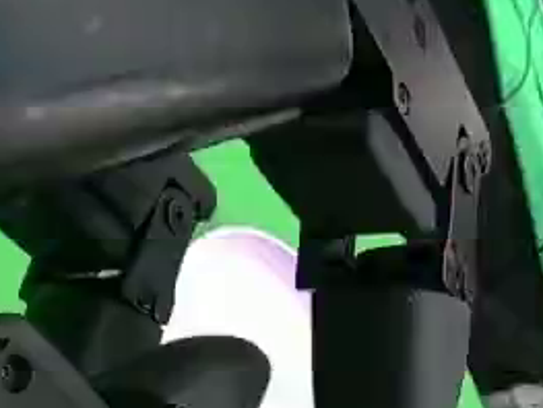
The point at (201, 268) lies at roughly 36.0 cm from the camera.
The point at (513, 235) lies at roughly 94.6 cm from the camera.
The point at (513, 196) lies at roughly 92.6 cm from the camera.
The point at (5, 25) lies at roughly 6.5 cm from the camera.
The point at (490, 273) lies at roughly 97.2 cm from the camera.
